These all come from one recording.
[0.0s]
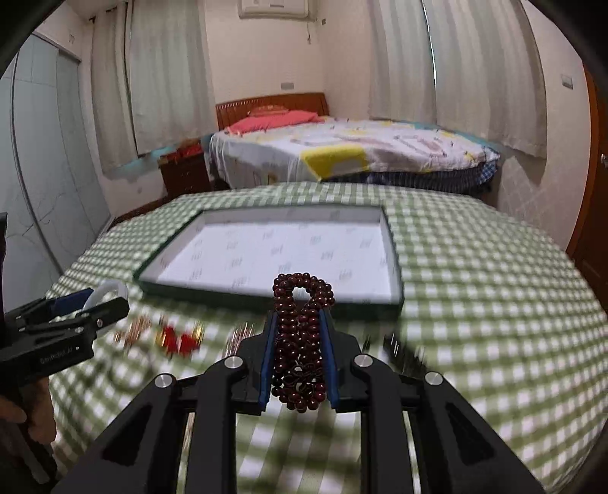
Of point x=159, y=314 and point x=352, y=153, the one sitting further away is point x=352, y=153.
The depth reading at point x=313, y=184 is 58 cm.
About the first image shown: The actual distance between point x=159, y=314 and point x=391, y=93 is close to 218 cm.
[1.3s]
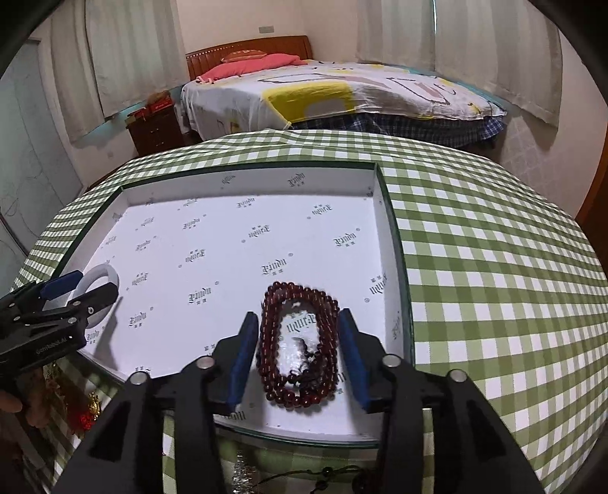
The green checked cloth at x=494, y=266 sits 15 cm from the camera.
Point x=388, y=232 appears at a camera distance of 15 cm.
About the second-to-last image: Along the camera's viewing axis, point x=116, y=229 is 53 cm out.
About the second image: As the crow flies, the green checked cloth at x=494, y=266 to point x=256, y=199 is 24 cm.
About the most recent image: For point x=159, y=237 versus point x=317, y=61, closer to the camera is point x=159, y=237.
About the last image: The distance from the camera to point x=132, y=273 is 18 cm.
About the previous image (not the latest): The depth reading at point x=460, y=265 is 26 cm.
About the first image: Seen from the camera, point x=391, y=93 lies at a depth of 149 cm.
